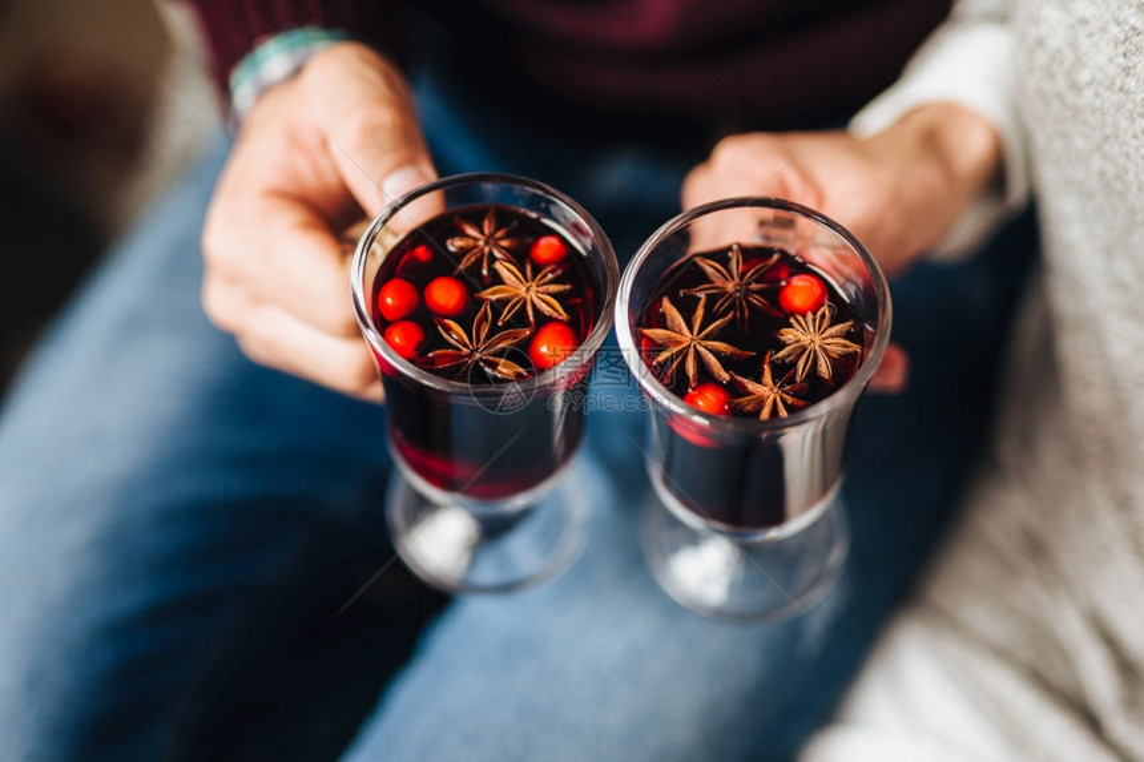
[request] The glass of mulled wine @ [748, 396] is how far from the star anise pod @ [692, 342]?
a. 1.1 centimetres
b. 2.2 centimetres
c. 0.6 centimetres
[reply] b. 2.2 centimetres
[request] What distance separates the glass of mulled wine @ [748, 396] from the camera?
a. 100.0 centimetres
b. 41.3 centimetres
c. 64.2 centimetres
d. 26.5 centimetres
[reply] b. 41.3 centimetres
[request] Is the glass rim @ [745, 422] less than 50 centimetres from the camera?
a. Yes
b. No
[reply] a. Yes
[request] What's the camera depth reading for the star anise pod @ [692, 342]?
a. 41.9 centimetres
b. 21.3 centimetres
[reply] a. 41.9 centimetres
